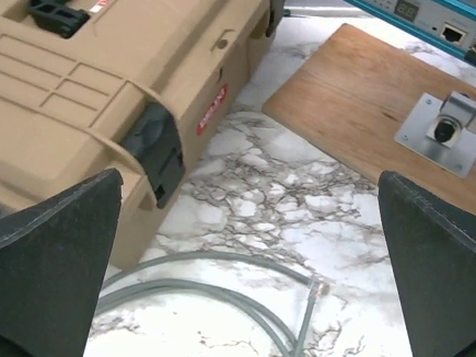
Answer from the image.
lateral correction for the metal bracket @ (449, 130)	right
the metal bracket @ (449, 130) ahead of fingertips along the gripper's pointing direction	24.9 cm
